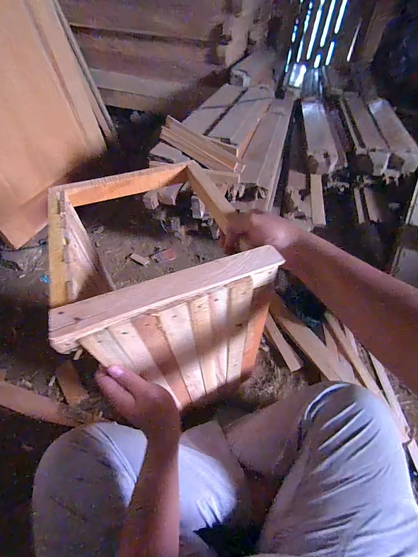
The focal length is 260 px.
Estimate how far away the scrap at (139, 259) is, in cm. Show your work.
Opposite edges: (129, 255), (149, 263)
Real span ≈ 8.9 cm
Span in the image = sqrt((149 - 129)^2 + (263 - 255)^2) = 22 px
Distance = focal length * real span / span in the image = 260 * 8.9 / 22 = 105.2 cm
